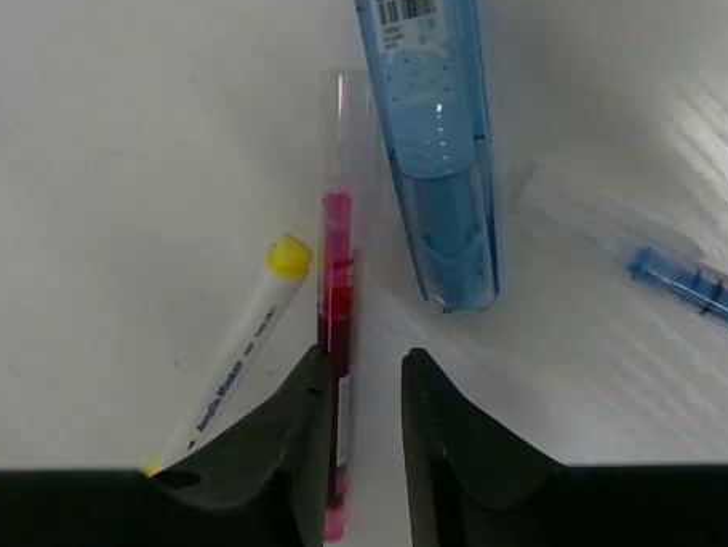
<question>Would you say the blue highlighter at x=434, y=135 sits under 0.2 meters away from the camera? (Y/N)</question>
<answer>Y</answer>
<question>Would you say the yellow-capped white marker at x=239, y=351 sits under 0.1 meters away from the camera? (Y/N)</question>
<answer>N</answer>
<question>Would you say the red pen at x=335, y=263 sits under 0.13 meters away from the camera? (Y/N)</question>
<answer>N</answer>
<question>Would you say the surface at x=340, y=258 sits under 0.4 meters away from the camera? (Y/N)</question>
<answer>Y</answer>
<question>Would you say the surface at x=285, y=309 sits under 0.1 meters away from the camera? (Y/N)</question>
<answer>N</answer>
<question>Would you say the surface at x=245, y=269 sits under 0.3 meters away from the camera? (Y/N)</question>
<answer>Y</answer>
